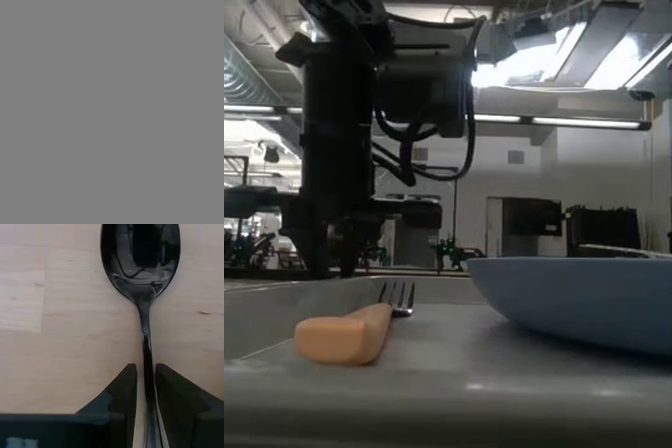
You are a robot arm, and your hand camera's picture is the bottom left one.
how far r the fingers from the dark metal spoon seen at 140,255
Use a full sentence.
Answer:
The Euclidean distance from the gripper fingertips to the dark metal spoon seen at 140,255 is 60 mm.
